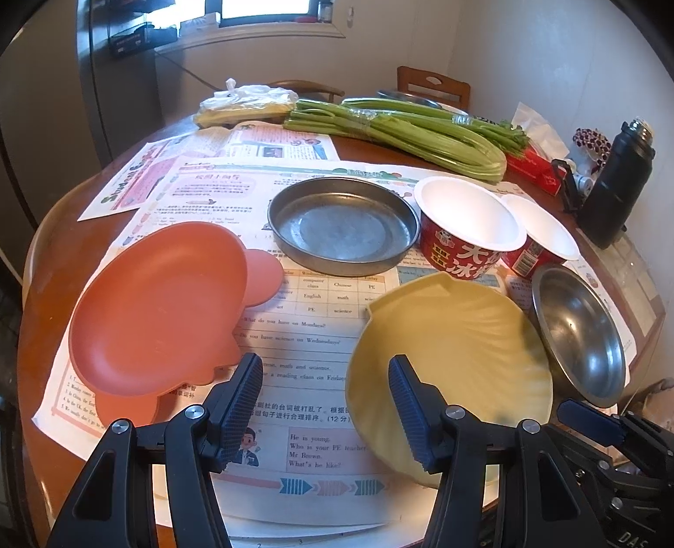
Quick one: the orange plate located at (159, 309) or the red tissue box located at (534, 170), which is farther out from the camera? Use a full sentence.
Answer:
In terms of distance to the camera, between the red tissue box located at (534, 170) and the orange plate located at (159, 309) the larger belongs to the red tissue box.
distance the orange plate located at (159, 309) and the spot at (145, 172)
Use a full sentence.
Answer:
The distance of the orange plate located at (159, 309) from the spot at (145, 172) is about 296 mm.
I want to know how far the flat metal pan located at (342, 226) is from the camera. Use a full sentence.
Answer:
The camera is separated from the flat metal pan located at (342, 226) by 258 mm.
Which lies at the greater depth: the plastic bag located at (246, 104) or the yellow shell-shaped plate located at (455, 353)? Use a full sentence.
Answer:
Of the plastic bag located at (246, 104) and the yellow shell-shaped plate located at (455, 353), the one farther from the camera is the plastic bag.
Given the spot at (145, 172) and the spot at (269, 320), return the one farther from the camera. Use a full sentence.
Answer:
Between the spot at (145, 172) and the spot at (269, 320), the object deeper in the scene is the spot at (145, 172).
